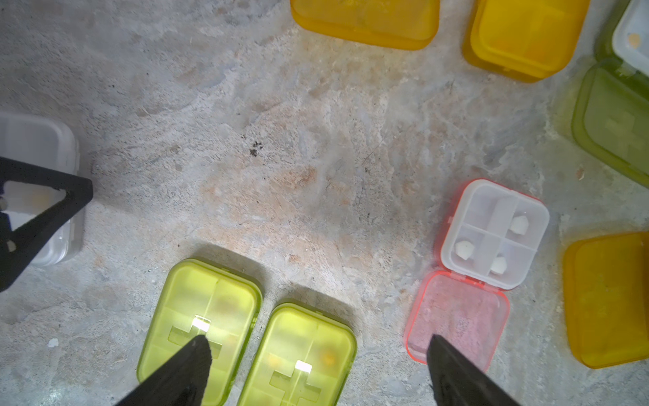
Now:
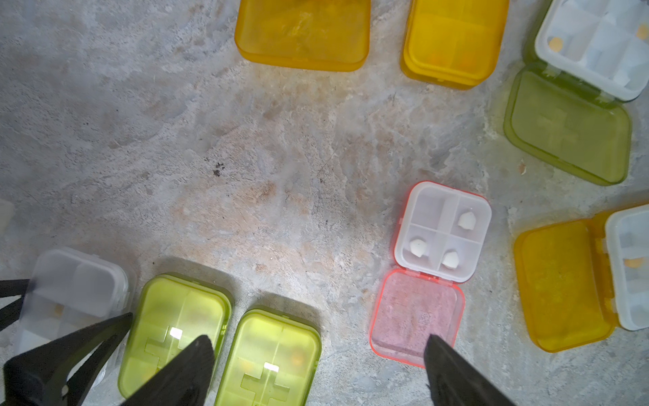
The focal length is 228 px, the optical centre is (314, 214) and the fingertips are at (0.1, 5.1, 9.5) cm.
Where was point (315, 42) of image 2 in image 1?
[373, 14]
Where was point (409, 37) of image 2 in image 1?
[480, 17]
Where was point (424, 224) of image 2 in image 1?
[476, 225]
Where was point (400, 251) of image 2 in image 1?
[448, 252]
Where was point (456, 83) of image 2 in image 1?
[524, 74]
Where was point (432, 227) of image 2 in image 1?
[484, 228]
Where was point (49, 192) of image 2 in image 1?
[67, 159]
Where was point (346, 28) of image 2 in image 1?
[409, 3]
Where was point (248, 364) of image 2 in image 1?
[278, 360]
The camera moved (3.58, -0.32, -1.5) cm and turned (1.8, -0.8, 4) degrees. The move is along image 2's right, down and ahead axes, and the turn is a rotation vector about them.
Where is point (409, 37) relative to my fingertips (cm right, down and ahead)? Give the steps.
Match in image 1: (480, 17)
Lens distortion: small
Without the rotation = (480, 17) rotated by (-1.8, 0.8, -4) degrees = (467, 16)
Parallax in x = 467 − 409 = 58 px
Pixels from centre = 467 − 314 = 153 px
Depth = (focal length × move right − pixels from centre × move ahead) / parallax = (228 × 3.58 − 153 × (-1.5)) / 58 = (816.24 − (-229.5)) / 58 = 1045.74 / 58 = 18.0 cm
Right of the camera ≈ 7.6 cm
Down from the camera ≈ -13.0 cm
From the fingertips = (right, down, depth) − fingertips = (7.6, -13.0, 18.0) − (0.1, 5.1, 9.5) = (7.5, -18.1, 8.5) cm
Between the fingers? no
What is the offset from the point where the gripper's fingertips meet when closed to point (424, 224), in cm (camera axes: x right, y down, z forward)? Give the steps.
Match in image 1: (476, 225)
Lens distortion: small
Without the rotation = (476, 225) rotated by (-1.8, 0.8, -4) degrees = (482, 221)
Parallax in x = 482 − 424 = 58 px
Pixels from centre = 482 − 314 = 168 px
Depth = (focal length × move right − pixels from centre × move ahead) / parallax = (228 × 3.58 − 168 × (-1.5)) / 58 = (816.24 − (-252)) / 58 = 1068.24 / 58 = 18.4 cm
Right of the camera = (x − centre x) × depth / focal length = (424 − 314) × 18.4 / 228 = 8.9 cm
Down from the camera = (y − centre y) × depth / focal length = (224 − 214) × 18.4 / 228 = 0.8 cm
From the fingertips = (right, down, depth) − fingertips = (8.9, 0.8, 18.4) − (0.1, 5.1, 9.5) = (8.8, -4.3, 8.9) cm
Between the fingers? no
